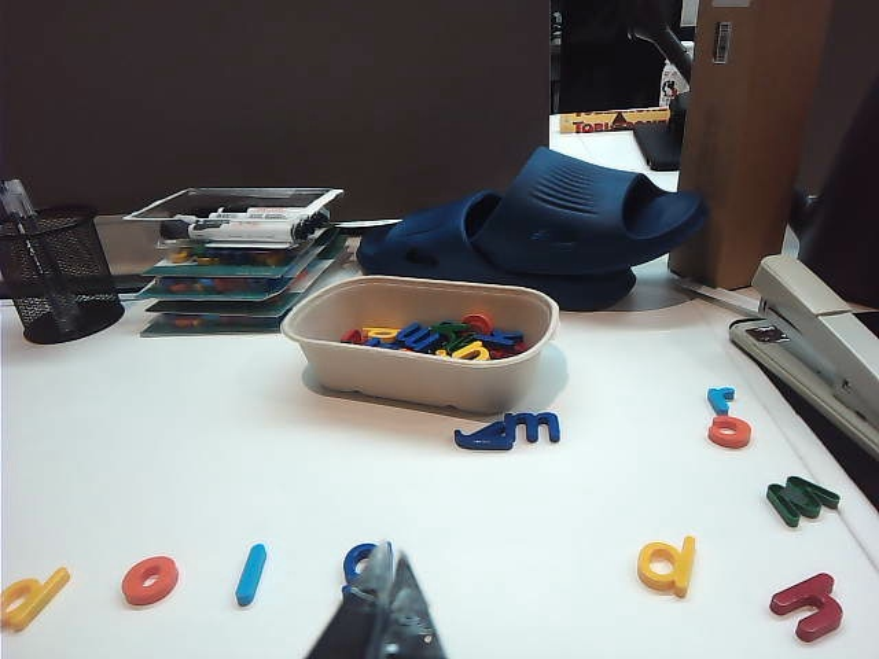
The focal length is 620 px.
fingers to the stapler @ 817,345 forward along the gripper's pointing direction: 0.265 m
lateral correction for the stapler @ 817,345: Right
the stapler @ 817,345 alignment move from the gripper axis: Right: 0.230 m and down: 0.129 m
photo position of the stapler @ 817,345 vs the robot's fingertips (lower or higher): Higher
